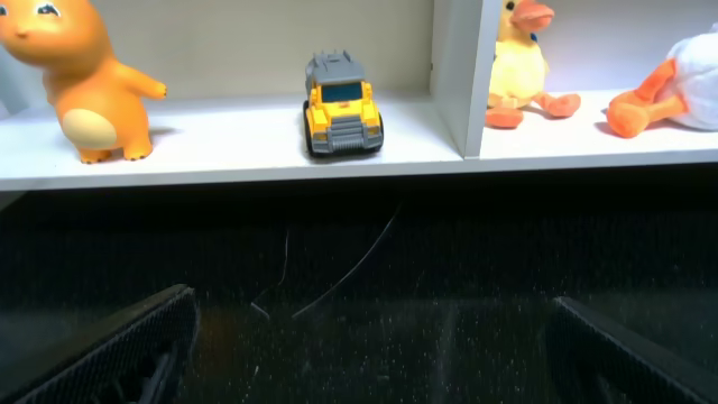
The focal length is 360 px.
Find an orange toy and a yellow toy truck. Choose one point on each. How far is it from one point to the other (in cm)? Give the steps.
Orange toy: at (53, 33), depth ~ 25.7 cm
Yellow toy truck: at (342, 117), depth ~ 28.1 cm
Offset across the image ~ 21.3 cm
Depth offset = 28.1 - 25.7 = 2.4 cm
Straight-line distance = sqrt(offset across the image**2 + depth offset**2) = sqrt(21.3**2 + 2.4**2) = 21.4 cm
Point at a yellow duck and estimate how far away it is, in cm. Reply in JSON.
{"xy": [519, 71], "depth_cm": 33.6}
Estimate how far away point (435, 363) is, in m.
0.250
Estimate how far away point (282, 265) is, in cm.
34.2
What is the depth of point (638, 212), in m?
0.378
